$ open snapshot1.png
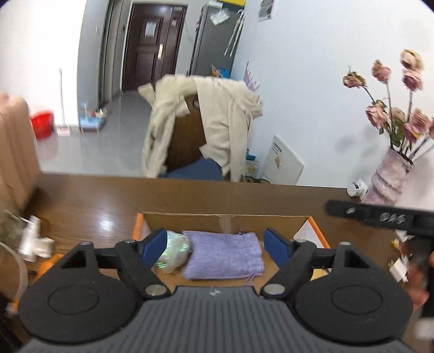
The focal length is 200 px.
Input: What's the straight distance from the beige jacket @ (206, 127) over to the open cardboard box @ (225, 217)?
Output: 0.67 metres
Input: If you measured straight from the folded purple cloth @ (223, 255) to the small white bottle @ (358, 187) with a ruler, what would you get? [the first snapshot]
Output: 0.59 metres
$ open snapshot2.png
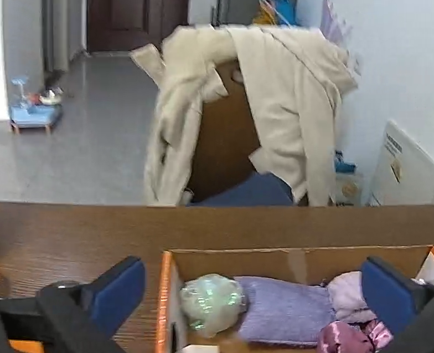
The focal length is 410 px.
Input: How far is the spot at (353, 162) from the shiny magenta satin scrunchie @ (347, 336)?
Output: 1.58 metres
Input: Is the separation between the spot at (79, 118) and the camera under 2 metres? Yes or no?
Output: no
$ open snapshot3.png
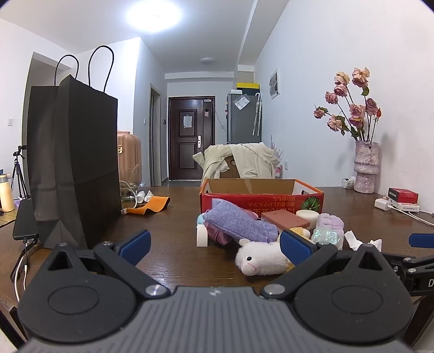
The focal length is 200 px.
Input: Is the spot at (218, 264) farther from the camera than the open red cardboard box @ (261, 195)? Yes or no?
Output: no
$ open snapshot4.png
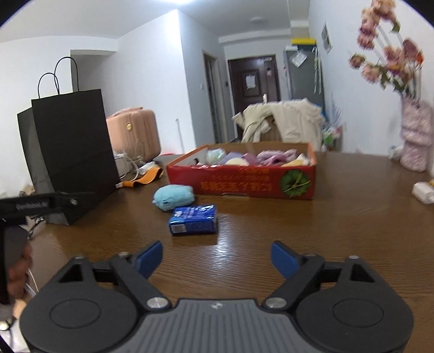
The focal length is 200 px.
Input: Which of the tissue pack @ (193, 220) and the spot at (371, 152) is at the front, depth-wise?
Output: the tissue pack @ (193, 220)
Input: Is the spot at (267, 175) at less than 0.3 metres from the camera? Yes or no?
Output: no
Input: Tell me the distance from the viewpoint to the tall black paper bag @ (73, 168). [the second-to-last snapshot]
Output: 0.28 metres
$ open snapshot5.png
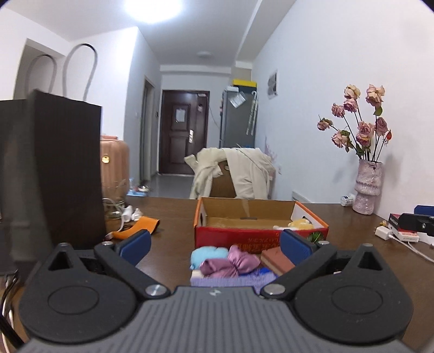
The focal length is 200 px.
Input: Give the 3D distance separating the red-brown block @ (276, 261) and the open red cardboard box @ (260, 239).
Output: 0.07 metres
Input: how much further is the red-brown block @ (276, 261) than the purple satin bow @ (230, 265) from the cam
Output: 0.05 metres
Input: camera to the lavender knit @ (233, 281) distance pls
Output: 0.28 metres
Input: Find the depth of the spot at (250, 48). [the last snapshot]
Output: 2.78 metres
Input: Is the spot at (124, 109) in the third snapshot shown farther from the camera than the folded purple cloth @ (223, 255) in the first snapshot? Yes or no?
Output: yes
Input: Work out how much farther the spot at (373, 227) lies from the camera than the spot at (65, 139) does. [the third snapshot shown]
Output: 0.13 metres
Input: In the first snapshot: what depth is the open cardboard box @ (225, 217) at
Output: 0.34 metres
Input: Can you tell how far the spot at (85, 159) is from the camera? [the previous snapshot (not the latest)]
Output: 0.45 metres
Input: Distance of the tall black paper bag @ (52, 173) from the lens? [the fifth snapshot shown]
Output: 0.22 metres
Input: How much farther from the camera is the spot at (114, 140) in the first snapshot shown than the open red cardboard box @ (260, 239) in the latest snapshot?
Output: 1.65 metres
